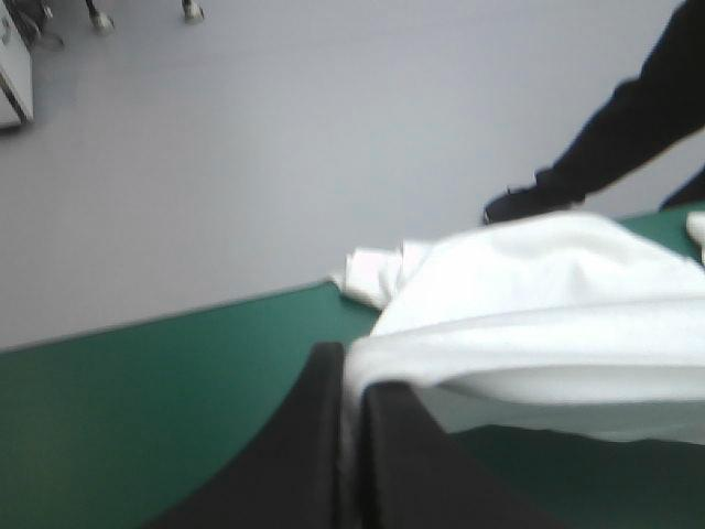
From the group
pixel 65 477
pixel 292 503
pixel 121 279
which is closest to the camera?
pixel 292 503

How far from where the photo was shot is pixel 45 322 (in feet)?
3.54

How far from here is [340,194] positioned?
128.2cm

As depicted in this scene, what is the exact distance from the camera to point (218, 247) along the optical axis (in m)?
1.19

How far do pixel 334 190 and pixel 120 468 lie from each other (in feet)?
3.15

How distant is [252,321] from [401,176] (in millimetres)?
920

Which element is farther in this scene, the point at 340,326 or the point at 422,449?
the point at 340,326

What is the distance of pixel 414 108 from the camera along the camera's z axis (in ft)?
4.81

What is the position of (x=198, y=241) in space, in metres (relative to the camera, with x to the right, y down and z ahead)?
(-0.328, 0.010, 1.198)

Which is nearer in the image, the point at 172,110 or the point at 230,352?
the point at 230,352

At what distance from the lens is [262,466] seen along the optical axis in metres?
0.07

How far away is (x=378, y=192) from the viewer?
4.216 ft

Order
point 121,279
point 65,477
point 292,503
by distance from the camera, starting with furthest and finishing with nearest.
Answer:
point 121,279 → point 65,477 → point 292,503

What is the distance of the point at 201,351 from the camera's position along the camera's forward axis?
42.9 cm

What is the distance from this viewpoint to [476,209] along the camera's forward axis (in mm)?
1253

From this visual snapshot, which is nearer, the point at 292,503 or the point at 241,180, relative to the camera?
the point at 292,503

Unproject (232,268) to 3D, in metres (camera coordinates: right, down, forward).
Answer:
(-0.244, 0.066, 1.157)

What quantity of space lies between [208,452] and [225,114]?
3.919ft

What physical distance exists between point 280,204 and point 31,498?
0.94m

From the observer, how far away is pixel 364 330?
0.44m

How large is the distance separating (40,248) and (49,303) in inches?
5.97

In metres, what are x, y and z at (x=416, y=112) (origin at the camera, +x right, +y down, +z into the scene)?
(0.183, -0.332, 1.453)

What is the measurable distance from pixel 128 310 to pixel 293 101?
2.320 ft
